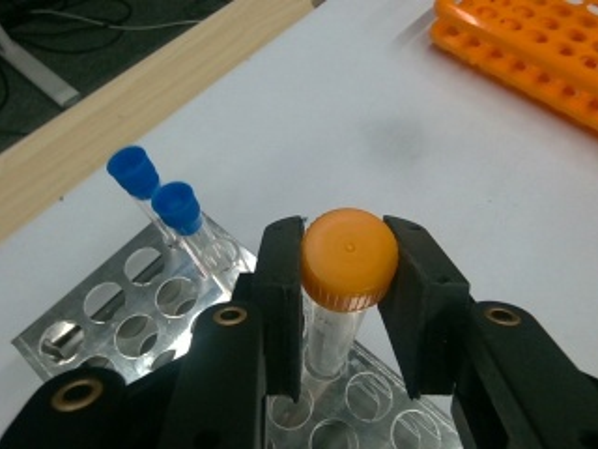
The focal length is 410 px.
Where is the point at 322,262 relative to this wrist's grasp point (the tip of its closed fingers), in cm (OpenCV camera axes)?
(-0.6, 0.1, -2.5)

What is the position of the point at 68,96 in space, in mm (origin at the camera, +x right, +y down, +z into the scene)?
(-689, -382, 1213)

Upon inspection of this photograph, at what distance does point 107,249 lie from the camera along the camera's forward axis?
28.1cm

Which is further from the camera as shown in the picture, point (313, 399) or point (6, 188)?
point (6, 188)

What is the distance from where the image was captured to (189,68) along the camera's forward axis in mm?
397

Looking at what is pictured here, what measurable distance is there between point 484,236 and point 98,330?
247mm

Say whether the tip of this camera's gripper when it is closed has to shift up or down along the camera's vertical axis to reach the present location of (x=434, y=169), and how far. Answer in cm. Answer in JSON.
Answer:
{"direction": "up", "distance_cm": 5.0}

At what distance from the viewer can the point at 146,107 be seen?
373 millimetres

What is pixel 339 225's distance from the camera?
0.093 meters

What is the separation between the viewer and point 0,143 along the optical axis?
3.860ft

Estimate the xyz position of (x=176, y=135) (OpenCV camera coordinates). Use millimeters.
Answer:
(-99, -72, 329)

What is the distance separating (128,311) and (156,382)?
0.132m

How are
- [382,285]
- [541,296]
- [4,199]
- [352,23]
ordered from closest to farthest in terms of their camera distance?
[382,285], [541,296], [4,199], [352,23]

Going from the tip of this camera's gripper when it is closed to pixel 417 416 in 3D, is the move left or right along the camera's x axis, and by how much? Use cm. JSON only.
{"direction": "right", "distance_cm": 3.7}

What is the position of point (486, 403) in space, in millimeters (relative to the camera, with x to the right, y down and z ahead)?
(31, 29, 65)

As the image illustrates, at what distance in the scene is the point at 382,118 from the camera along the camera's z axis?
33.7cm

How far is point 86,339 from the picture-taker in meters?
0.180

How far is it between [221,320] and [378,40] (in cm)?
37.8

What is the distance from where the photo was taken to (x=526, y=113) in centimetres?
33.9

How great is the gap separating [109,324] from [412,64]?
32.6cm

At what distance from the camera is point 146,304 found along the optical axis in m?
0.187

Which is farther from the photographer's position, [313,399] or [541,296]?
[541,296]

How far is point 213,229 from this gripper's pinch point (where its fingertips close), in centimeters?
10.6

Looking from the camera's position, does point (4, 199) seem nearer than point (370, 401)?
No

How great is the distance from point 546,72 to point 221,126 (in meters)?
0.261

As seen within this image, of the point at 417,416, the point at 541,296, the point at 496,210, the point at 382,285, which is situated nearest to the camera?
the point at 382,285

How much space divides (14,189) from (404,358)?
0.359 m
